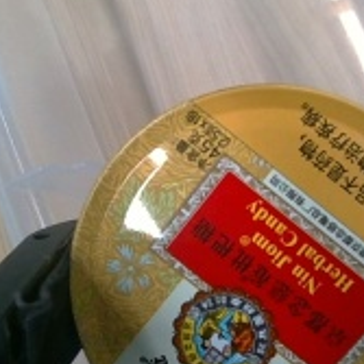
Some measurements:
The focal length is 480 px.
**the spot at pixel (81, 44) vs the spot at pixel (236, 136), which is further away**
the spot at pixel (81, 44)

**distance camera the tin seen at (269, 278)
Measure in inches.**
2.8 in

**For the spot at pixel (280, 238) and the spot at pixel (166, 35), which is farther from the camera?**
the spot at pixel (166, 35)

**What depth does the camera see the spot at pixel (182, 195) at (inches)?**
2.9 in

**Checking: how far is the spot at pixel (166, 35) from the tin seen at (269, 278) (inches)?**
6.9 in

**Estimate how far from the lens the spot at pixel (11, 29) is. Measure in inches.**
9.2 in

